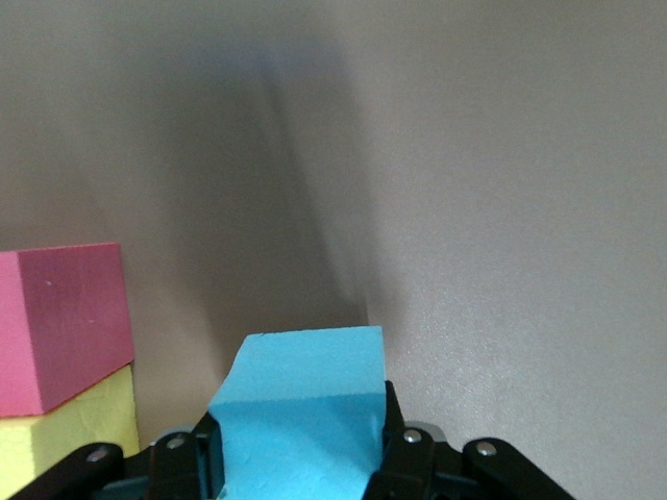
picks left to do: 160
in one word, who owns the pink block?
unknown
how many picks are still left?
160 picks
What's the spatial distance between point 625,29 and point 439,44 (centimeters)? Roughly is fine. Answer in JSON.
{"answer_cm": 8}
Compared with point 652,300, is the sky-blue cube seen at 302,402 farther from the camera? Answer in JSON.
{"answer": false}
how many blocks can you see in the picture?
there are three blocks.
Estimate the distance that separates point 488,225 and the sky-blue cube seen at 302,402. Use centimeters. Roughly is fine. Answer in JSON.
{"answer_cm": 12}
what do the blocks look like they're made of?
some kind of foam, it seems
